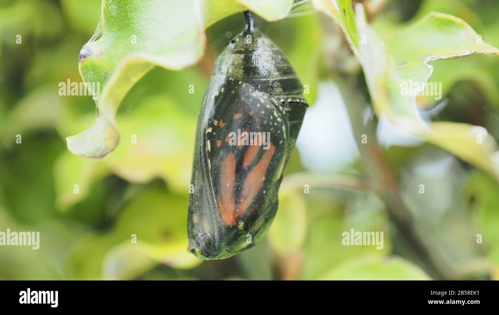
Width of the dark green pupa casing greater than 2.4 cm? True or false? Answer: false
Measure the dark green pupa casing for me, longest side. [centimetres] Answer: 2.5
Would you mind estimating how wide the plant stem at pixel [384, 176] is? [centimetres] Answer: 0.4
I'd like to know the distance between the dark green pupa casing at pixel [243, 166] and the plant stem at pixel [384, 176]. [centimetres] Answer: 3.2
Which one's further back, the plant stem at pixel [384, 176] or the dark green pupa casing? Answer: plant stem
